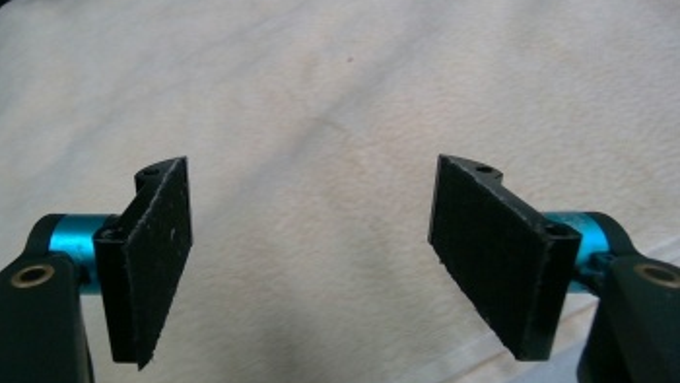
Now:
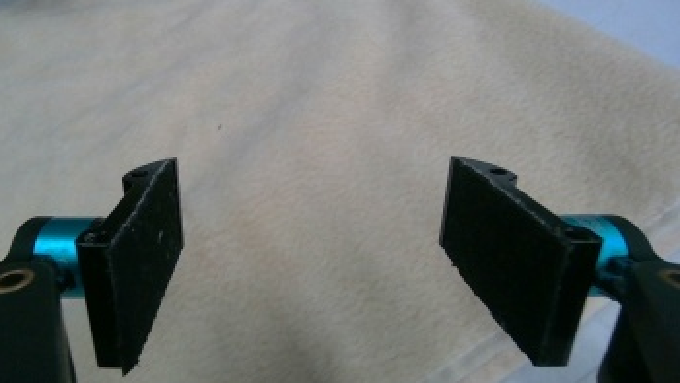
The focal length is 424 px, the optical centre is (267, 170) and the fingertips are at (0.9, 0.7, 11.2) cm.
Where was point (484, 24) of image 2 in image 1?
out of view
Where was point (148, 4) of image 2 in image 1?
out of view
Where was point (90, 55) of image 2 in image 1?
out of view
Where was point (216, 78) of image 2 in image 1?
[340, 20]
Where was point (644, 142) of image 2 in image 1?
out of view
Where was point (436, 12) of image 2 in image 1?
out of view
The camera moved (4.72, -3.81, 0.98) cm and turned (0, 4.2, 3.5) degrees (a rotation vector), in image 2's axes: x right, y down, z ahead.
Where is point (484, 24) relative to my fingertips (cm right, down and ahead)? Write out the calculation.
Match in image 1: out of view, so can't triangulate
Estimated depth ≈ 23.0 cm
Right of the camera ≈ 11.9 cm
Down from the camera ≈ -8.0 cm
Offset = (right, down, depth) − fingertips = (11.9, -8.0, 23.0) − (0.9, 0.7, 11.2) = (11.0, -8.7, 11.8) cm
Between the fingers? no
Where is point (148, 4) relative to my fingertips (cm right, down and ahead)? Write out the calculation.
Match in image 1: out of view, so can't triangulate
Estimated depth ≈ 29.5 cm
Right of the camera = (x − centre x) × depth / focal length = (148 − 267) × 29.5 / 424 = -8.3 cm
Down from the camera = (y − centre y) × depth / focal length = (4 − 170) × 29.5 / 424 = -11.5 cm
Offset = (right, down, depth) − fingertips = (-8.3, -11.5, 29.5) − (0.9, 0.7, 11.2) = (-9.2, -12.2, 18.3) cm
Between the fingers? no
